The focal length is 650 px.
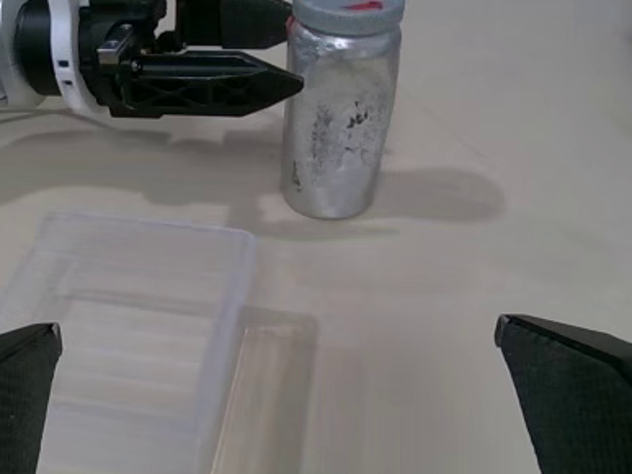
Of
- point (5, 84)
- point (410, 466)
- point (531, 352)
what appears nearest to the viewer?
point (531, 352)

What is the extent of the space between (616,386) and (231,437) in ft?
0.685

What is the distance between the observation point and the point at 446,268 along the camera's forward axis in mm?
353

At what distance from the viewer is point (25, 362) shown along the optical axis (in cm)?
8.4

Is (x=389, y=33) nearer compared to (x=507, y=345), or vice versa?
(x=507, y=345)

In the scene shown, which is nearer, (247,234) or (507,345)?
(507,345)

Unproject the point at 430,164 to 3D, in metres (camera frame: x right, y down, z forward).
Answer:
(0.072, -0.046, 0.431)

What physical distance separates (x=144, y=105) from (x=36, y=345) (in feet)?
0.837

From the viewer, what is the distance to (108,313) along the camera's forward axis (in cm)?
30.8

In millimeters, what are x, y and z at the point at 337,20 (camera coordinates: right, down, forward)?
(9, -99, 308)

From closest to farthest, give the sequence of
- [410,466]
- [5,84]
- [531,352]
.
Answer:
1. [531,352]
2. [410,466]
3. [5,84]

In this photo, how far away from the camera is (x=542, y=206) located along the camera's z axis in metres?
0.404

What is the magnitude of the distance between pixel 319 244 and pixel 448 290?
0.072 m

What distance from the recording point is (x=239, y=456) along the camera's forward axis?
25.7 centimetres

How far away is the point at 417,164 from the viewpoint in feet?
1.411

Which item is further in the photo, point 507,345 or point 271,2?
point 271,2

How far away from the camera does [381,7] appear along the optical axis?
31.2 centimetres

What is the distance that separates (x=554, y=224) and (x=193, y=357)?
0.223 metres

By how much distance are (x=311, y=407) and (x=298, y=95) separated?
0.157 metres

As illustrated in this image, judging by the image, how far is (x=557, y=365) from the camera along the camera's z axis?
91mm

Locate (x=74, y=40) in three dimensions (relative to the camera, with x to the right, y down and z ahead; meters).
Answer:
(-0.119, -0.097, 0.313)

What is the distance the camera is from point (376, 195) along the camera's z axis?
0.399 metres

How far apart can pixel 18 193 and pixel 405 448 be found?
266 millimetres
